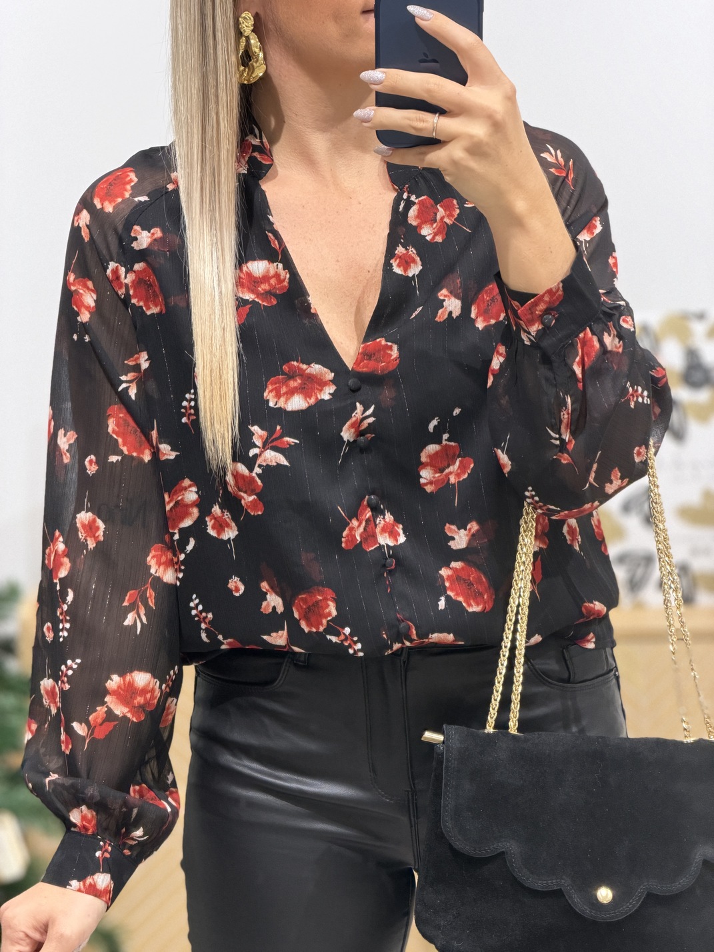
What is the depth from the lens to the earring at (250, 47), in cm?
213.0
